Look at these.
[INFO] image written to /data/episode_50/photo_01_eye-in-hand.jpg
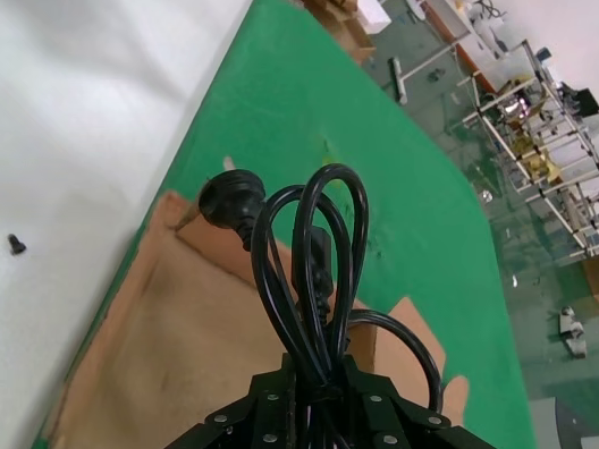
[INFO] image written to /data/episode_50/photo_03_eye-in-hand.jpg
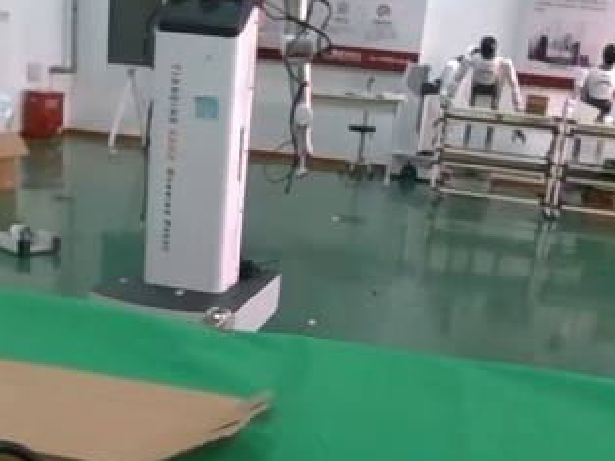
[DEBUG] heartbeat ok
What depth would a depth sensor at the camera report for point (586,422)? 25.4 inches
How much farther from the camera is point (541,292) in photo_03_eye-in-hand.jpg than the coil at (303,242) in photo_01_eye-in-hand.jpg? 149.3 inches
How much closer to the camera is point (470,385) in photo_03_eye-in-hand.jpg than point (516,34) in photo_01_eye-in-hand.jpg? 142.0 inches
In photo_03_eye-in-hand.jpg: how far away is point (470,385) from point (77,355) 14.2 inches
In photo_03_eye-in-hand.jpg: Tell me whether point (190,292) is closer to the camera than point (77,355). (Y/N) N
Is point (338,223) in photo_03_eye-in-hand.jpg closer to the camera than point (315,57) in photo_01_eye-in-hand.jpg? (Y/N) N
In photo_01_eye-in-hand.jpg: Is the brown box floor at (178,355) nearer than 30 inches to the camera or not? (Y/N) Y
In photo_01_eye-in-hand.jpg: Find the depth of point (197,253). 13.3 inches
